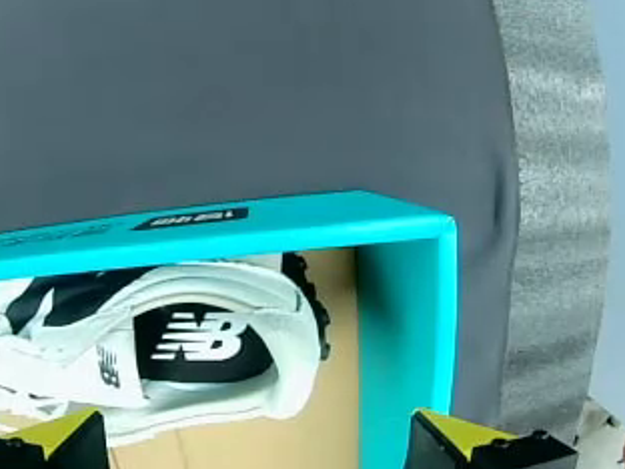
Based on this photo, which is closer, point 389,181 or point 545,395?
point 389,181

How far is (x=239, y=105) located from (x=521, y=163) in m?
0.221

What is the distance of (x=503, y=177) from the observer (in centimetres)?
30.4

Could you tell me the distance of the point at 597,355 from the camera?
354 mm

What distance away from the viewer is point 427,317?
172 millimetres

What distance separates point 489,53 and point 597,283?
0.234 meters

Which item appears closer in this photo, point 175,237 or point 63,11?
point 175,237

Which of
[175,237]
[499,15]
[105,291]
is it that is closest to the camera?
[175,237]

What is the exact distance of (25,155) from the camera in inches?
9.90

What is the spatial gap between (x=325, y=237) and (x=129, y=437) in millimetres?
151

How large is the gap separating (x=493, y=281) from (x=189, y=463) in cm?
28.8

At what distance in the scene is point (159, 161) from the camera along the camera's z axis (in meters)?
0.268

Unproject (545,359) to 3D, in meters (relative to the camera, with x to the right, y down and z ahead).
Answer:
(0.223, 0.112, 0.342)

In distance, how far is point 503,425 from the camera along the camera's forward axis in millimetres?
346

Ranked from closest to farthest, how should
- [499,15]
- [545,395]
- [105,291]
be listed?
1. [105,291]
2. [499,15]
3. [545,395]

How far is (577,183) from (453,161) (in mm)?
134

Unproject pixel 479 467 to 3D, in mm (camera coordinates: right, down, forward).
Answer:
(35, 46, 71)

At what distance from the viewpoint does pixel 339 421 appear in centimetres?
31.2

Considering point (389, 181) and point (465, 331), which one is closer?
point (389, 181)

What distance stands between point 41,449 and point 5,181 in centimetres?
26.9

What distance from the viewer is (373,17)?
0.896ft

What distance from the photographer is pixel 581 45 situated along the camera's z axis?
30.3 cm

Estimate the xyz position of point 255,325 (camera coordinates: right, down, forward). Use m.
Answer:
(-0.025, 0.041, 0.186)
